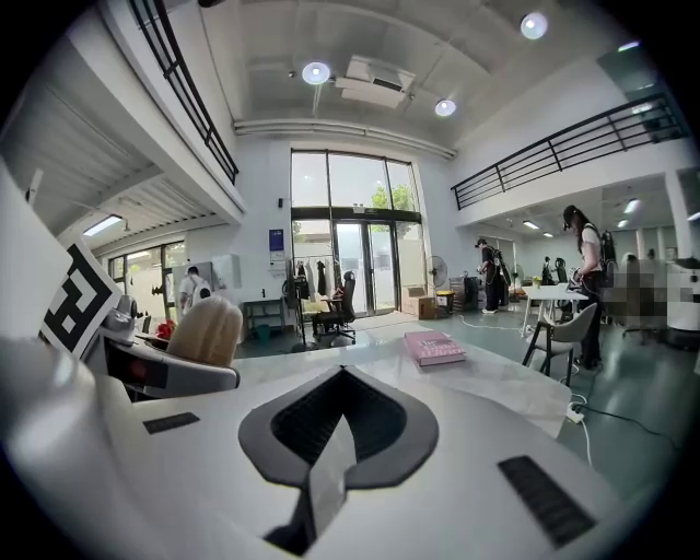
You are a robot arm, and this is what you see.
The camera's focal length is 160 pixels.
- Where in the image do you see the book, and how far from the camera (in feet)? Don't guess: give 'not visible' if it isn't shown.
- x=433, y=348, 2 ft
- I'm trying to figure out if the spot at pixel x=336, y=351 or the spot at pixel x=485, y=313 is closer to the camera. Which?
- Should be the spot at pixel x=336, y=351.
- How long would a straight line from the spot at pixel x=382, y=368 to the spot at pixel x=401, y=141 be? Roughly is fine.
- Best guess: 18 ft.
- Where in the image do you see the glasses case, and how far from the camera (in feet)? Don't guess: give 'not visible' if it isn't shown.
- not visible
